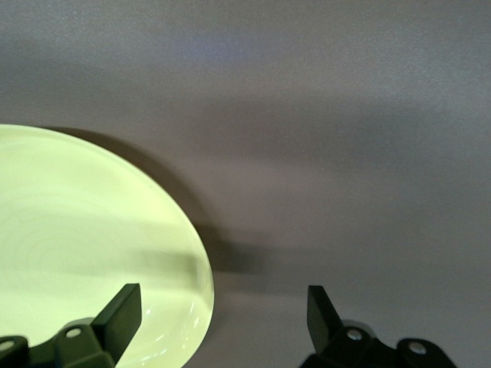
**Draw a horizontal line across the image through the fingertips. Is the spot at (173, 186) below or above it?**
above

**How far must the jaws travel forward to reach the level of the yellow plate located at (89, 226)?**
about 0.9 cm

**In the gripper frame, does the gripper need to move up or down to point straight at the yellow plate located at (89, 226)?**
up

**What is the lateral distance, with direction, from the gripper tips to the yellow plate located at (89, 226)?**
left by 7.9 cm

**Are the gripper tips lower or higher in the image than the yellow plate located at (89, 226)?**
lower

